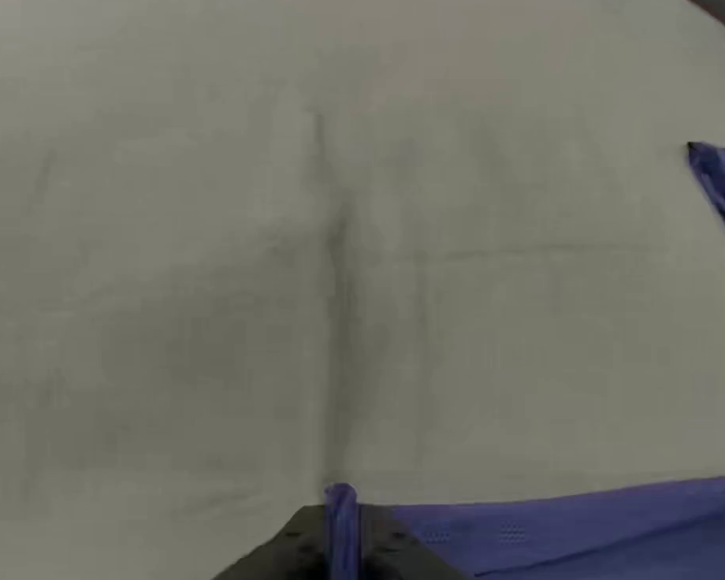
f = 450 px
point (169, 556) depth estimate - 0.126m.
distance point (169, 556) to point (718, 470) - 0.244m.
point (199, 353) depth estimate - 0.169m.
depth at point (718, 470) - 0.161m.
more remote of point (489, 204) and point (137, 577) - Point (489, 204).
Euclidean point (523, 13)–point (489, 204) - 0.328m.
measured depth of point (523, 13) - 0.408m.
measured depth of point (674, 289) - 0.217m.
